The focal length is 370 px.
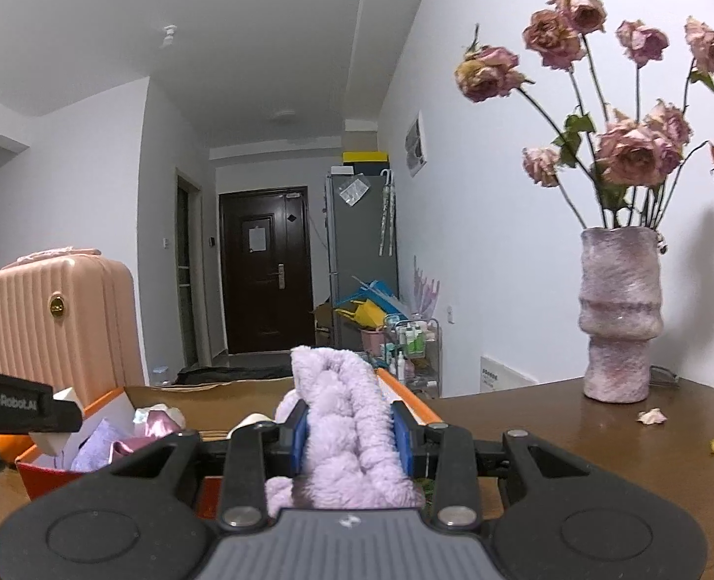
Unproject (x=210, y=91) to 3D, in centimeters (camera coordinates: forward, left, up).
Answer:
(274.7, 128.9, 180.6)

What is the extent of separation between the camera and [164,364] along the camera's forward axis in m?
2.680

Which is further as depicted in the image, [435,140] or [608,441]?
[435,140]

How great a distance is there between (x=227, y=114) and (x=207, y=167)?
996 mm

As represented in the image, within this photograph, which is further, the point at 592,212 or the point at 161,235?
the point at 161,235

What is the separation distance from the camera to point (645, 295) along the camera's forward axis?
361 mm

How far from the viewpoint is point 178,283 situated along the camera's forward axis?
10.789 feet

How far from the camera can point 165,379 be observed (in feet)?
8.663

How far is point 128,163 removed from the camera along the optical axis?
225.4 cm

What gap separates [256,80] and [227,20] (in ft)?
2.960

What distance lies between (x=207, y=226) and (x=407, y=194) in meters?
2.659

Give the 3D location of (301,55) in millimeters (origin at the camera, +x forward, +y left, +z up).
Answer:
(2406, 418, 1835)

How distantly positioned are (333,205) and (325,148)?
178.9 centimetres

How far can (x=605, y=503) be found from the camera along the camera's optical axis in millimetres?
48

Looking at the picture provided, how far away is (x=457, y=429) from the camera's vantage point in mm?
94

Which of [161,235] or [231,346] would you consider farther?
[231,346]

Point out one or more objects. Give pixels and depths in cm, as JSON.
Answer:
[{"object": "wooden table", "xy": [572, 430], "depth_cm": 33.9}, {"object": "fluffy lilac plush", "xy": [346, 420], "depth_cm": 11.2}]

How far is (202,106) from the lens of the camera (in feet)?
9.866
